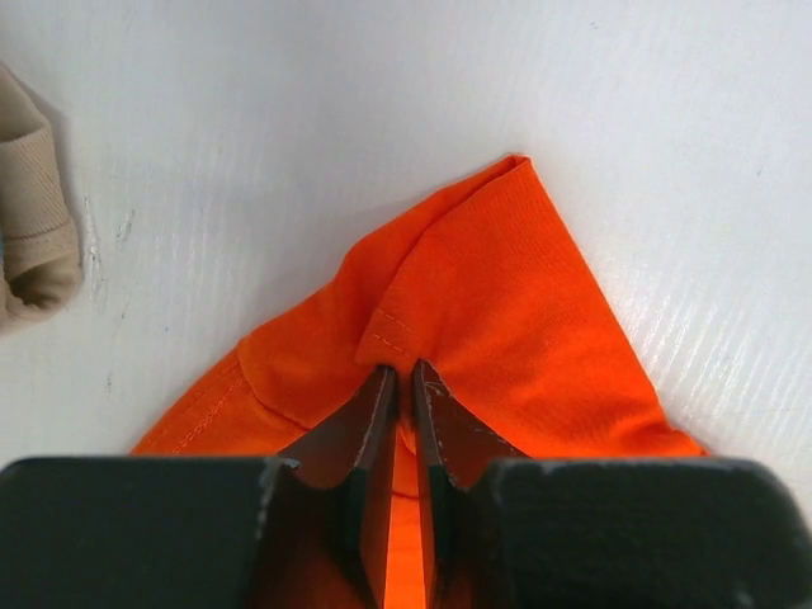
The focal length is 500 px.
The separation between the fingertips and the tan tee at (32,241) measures 4.3 in.
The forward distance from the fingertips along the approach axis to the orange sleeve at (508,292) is 0.7 in.
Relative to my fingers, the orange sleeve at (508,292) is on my right.
